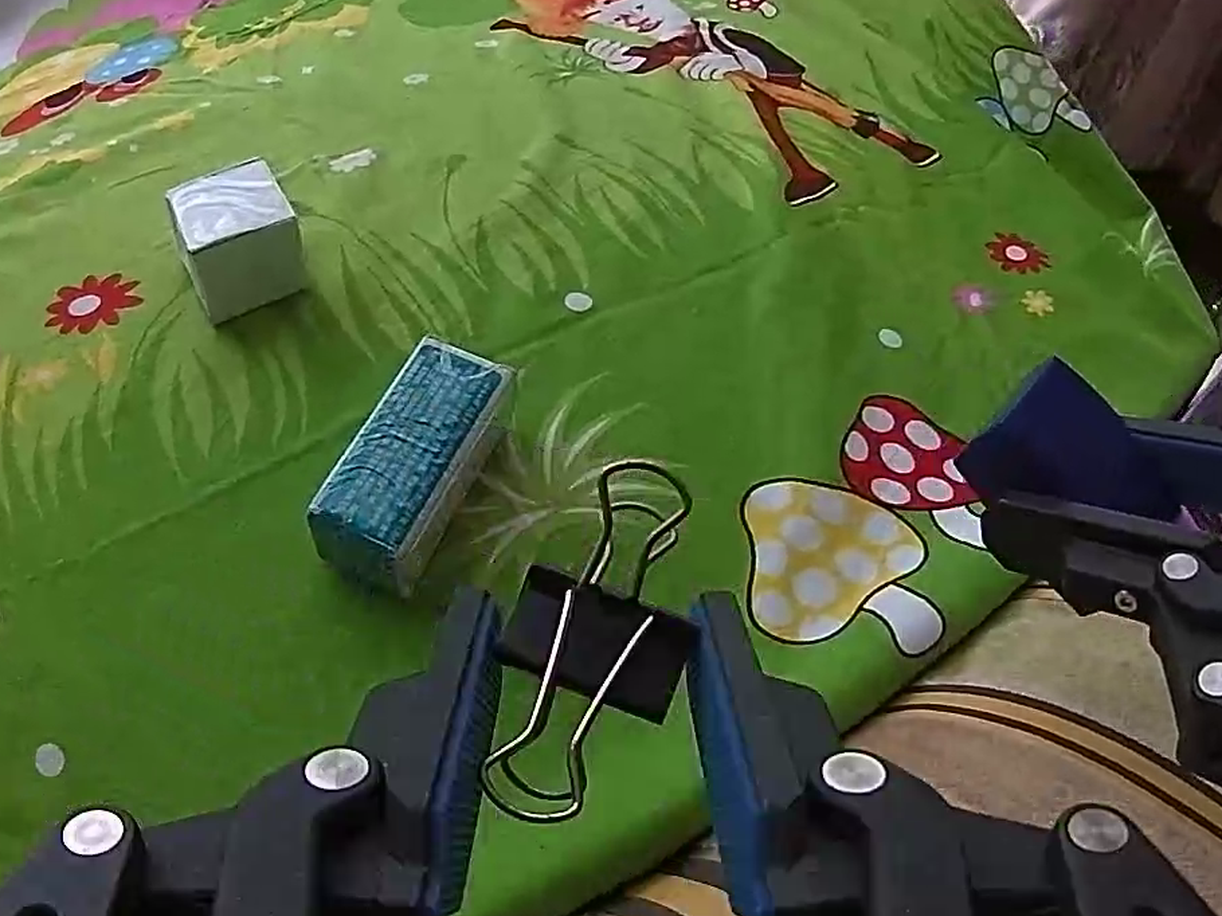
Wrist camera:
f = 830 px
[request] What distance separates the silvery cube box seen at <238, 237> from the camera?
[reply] 0.257 meters
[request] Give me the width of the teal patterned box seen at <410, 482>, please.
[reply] 0.034 meters
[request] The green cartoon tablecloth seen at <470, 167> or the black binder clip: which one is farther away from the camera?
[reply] The green cartoon tablecloth
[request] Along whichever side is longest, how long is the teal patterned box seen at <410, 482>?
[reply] 0.074 meters
